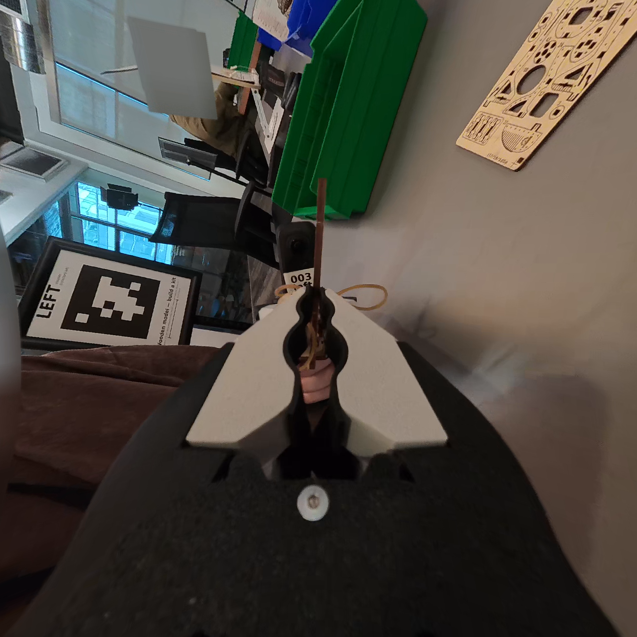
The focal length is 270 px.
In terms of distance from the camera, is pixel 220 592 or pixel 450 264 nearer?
pixel 220 592

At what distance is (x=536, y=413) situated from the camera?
0.618ft

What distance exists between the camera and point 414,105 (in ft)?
1.188

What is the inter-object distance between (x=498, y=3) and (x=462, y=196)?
20.3 cm

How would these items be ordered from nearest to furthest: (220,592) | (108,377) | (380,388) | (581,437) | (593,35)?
1. (220,592)
2. (380,388)
3. (581,437)
4. (593,35)
5. (108,377)

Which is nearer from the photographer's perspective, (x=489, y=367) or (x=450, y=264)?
(x=489, y=367)

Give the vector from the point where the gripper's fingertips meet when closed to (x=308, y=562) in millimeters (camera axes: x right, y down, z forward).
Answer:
(-1, 54, -110)

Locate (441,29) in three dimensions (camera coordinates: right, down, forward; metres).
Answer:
(0.156, -0.367, 0.340)

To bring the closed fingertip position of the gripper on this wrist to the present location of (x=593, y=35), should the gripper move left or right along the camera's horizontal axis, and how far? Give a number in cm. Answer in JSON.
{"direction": "right", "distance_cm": 20.1}

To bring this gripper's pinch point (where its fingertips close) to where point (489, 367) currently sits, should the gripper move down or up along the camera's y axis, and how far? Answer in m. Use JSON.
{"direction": "down", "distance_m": 0.055}

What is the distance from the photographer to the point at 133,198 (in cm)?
330.9

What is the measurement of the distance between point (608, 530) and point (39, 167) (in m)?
5.446

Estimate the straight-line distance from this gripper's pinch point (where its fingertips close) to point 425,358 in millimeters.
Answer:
177

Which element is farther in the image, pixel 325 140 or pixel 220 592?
pixel 325 140

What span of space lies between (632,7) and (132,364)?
58.2 cm

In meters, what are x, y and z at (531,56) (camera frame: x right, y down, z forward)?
(0.184, -0.226, 0.231)

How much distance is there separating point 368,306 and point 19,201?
4.443m

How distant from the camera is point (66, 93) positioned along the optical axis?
365.6cm

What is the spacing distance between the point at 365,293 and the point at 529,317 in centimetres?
20.8

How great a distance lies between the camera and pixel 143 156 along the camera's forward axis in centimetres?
428.2

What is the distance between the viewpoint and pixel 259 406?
7.2 cm

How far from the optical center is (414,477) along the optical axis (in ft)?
0.188

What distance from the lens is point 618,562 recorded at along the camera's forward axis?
14.5 cm

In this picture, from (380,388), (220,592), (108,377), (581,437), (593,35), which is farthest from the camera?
(108,377)

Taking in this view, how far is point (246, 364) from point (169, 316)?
26.00 inches

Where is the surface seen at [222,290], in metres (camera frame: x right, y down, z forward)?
(-1.483, -0.434, 4.141)

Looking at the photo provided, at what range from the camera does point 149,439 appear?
0.212 ft
